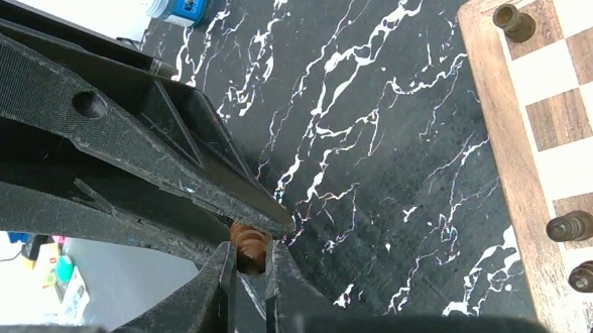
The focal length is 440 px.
If the hand keeps moving straight where it points, how far until the fingertips are level with the checked wooden board at x=590, y=89? Give it in centimetres. Just the number.
Answer: 12.3
Determine whether the checked wooden board at x=590, y=89 is positioned to the right of the gripper in the frame.
Answer: yes
